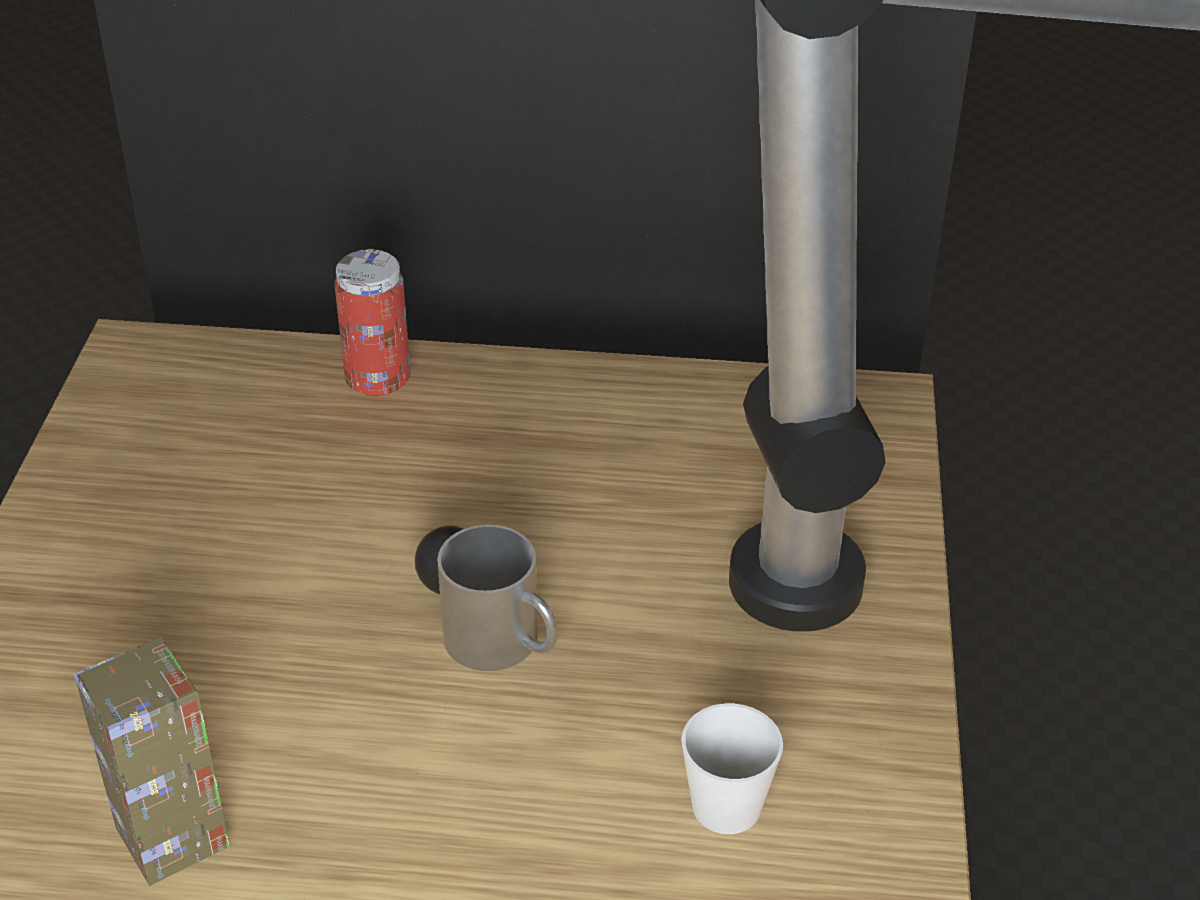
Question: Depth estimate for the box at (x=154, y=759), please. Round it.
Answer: about 4 feet

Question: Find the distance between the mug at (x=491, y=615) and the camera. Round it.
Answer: about 5 feet

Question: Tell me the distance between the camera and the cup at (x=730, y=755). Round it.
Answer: about 5 feet

